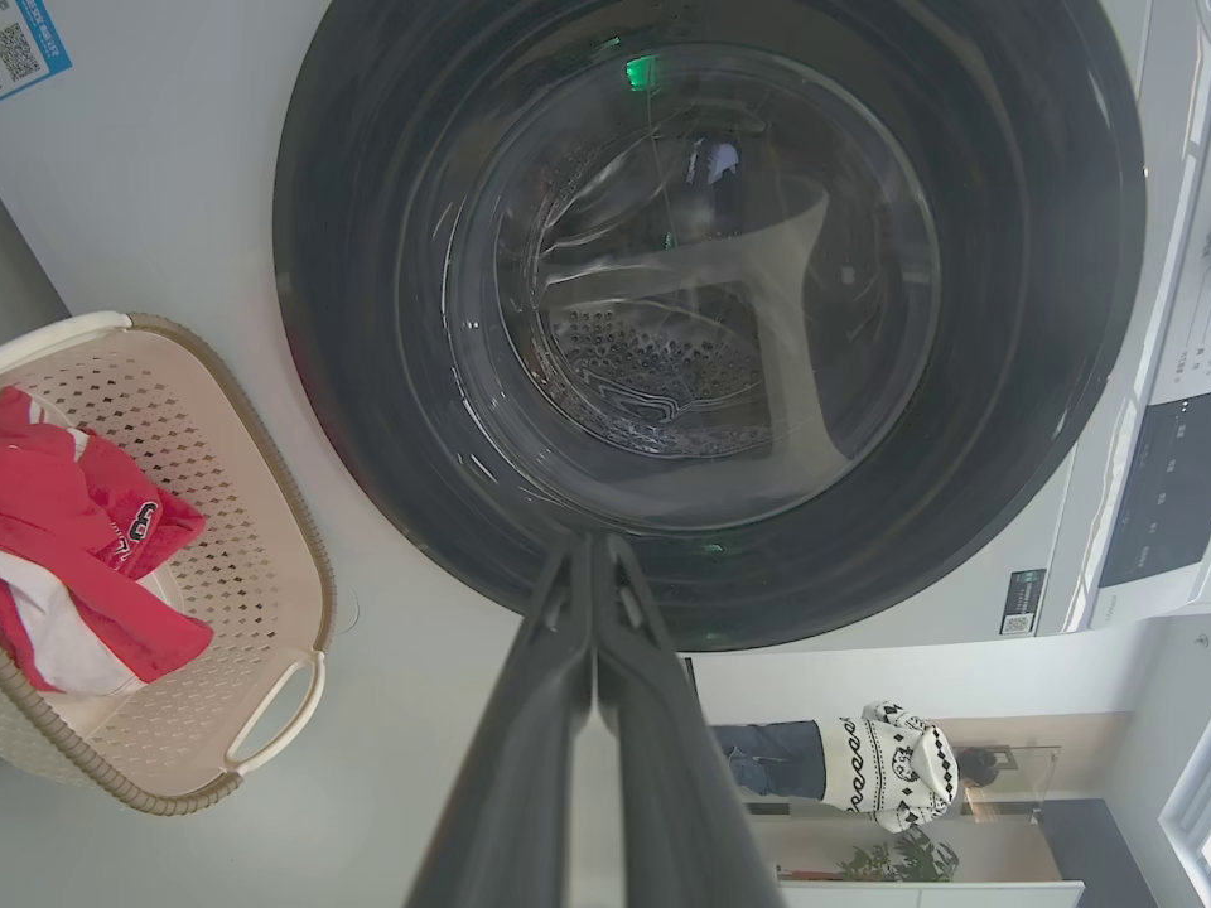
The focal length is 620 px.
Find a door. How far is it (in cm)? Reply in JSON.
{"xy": [379, 418], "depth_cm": 37.8}
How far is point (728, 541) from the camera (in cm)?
42.0
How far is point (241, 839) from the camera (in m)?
0.537
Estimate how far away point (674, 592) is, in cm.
42.9
